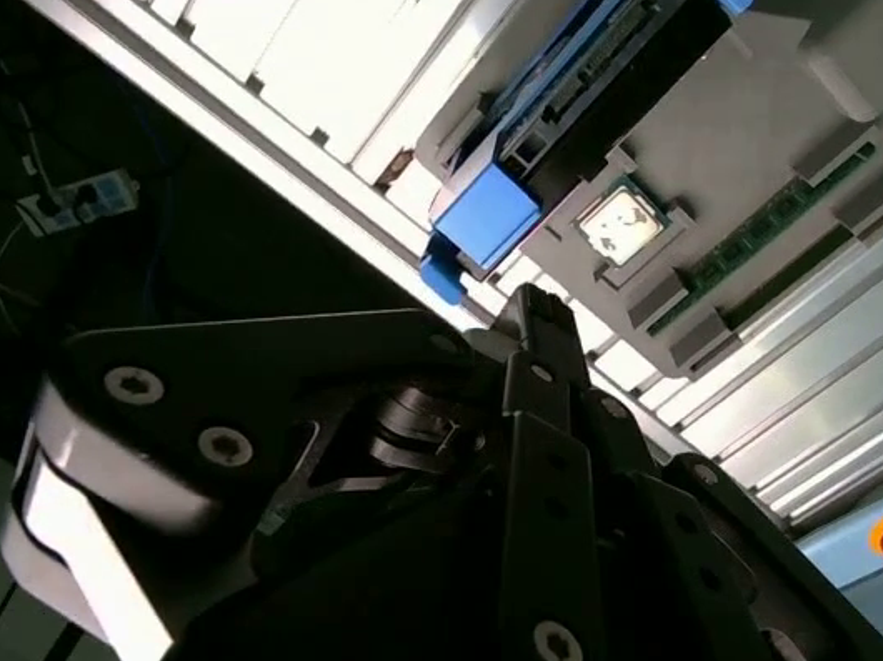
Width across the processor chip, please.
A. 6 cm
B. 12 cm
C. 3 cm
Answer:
C
